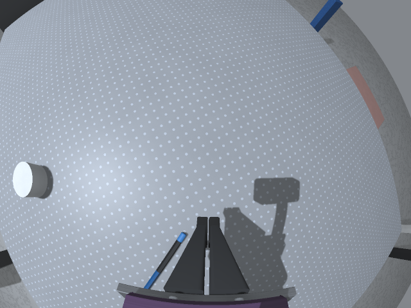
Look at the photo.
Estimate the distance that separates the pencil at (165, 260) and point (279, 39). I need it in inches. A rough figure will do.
Looks like 17 inches.
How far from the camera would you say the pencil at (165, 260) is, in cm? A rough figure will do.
Approximately 19 centimetres.
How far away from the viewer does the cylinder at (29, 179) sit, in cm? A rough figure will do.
Maybe 15 centimetres.
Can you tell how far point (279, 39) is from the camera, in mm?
Approximately 301 millimetres.
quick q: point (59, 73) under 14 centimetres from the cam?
no
